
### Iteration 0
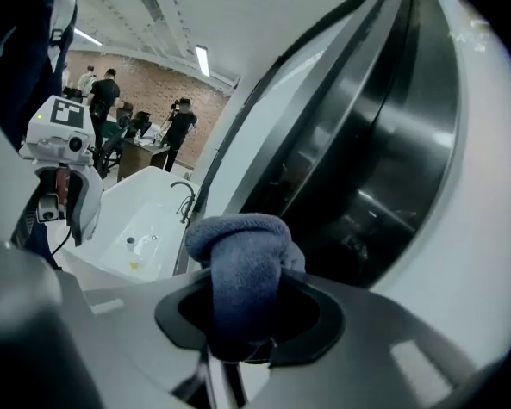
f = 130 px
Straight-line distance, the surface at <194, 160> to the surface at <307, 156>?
~379.7 cm

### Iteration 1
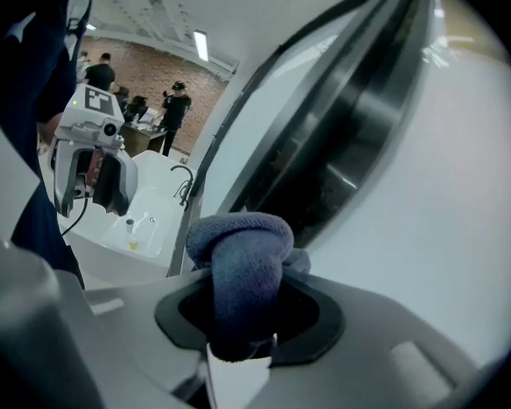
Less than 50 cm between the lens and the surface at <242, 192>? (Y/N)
Y
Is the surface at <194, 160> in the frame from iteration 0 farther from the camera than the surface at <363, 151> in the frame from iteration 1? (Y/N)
Y
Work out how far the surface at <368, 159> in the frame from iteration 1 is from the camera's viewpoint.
~11.2 cm
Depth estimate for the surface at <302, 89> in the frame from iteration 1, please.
~17.8 cm
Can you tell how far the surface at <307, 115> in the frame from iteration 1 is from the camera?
~16.4 cm
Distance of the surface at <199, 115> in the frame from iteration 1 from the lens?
~281.7 cm
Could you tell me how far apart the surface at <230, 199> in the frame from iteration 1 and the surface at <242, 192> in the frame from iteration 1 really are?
~4.4 cm
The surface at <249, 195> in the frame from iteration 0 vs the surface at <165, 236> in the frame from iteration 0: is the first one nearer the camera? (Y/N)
Y
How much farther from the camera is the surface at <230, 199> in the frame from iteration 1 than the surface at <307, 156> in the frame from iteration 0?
15.4 cm
